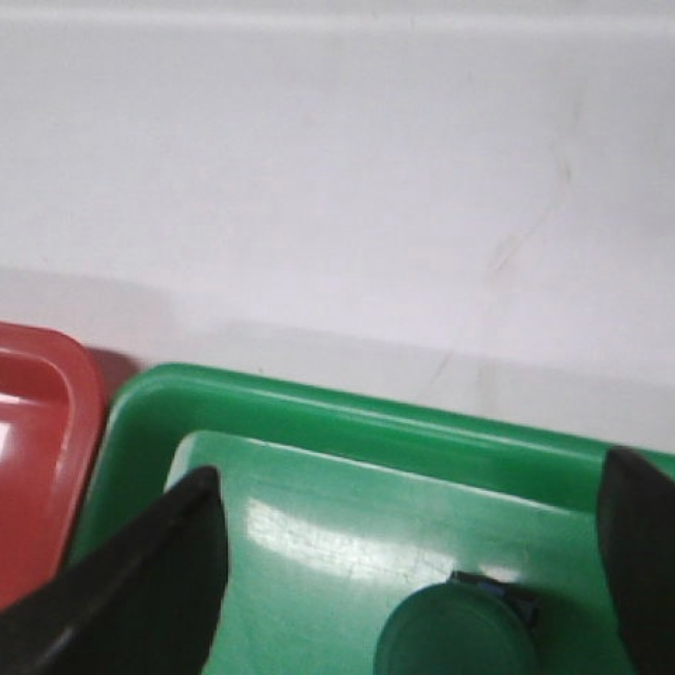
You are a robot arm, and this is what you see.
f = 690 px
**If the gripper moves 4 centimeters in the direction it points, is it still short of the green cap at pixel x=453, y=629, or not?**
No.

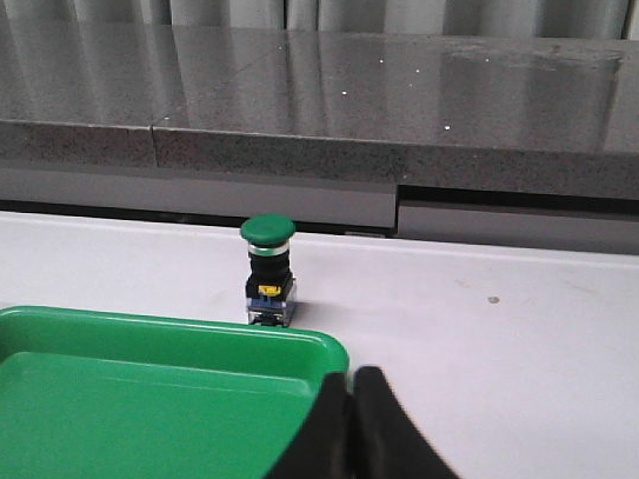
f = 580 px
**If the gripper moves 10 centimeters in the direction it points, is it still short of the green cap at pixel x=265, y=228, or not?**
Yes.

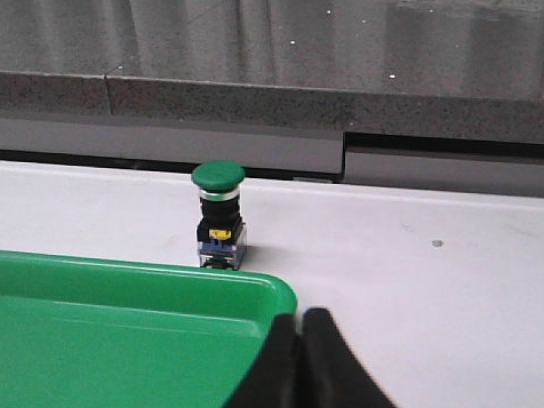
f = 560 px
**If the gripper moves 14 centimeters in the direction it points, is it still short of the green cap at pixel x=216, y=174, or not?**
Yes.

